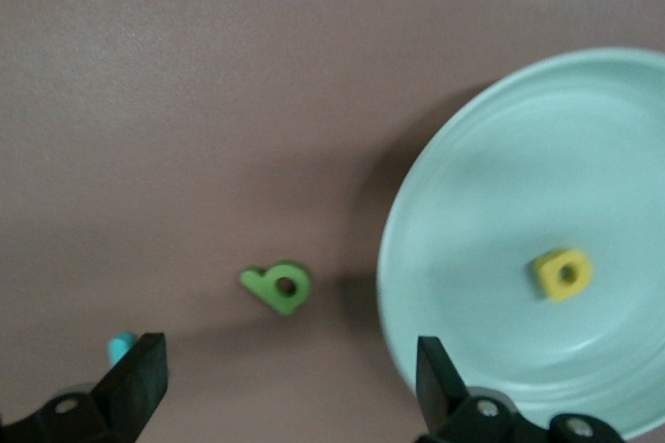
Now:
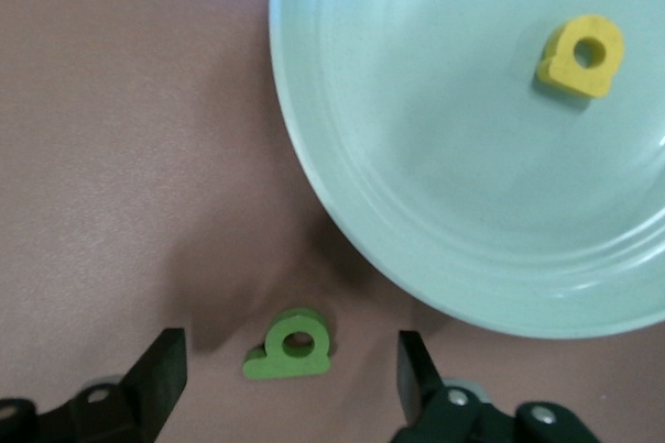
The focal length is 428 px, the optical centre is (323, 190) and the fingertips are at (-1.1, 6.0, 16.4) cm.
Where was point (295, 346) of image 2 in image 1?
[280, 286]
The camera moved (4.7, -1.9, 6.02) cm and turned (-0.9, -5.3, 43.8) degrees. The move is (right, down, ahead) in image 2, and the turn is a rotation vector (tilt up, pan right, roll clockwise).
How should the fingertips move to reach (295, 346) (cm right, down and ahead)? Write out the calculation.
In image 1: (280, 286)
Lens distortion: small
Without the rotation = (280, 286) rotated by (0.9, 5.3, -43.8) degrees = (392, 268)
Shift in x = 392 − 295 = 97 px
Pixels from centre = 392 − 323 = 69 px
Depth = (focal length × move right − pixels from centre × move ahead) ÷ shift = (428 × 4.7 − 69 × 6.02) ÷ 97 = (2011.6 − 415.38) ÷ 97 = 1596.22 ÷ 97 = 16.5 cm
Right of the camera = (x − centre x) × depth ÷ focal length = (295 − 323) × 16.5 ÷ 428 = -1.1 cm
Down from the camera = (y − centre y) × depth ÷ focal length = (346 − 190) × 16.5 ÷ 428 = 6.0 cm
Offset = (right, down, depth) − fingertips = (-1.1, 6.0, 16.5) − (-1.1, 6.0, 16.4) = (0.0, 0.0, 0.1) cm
Between the fingers? yes
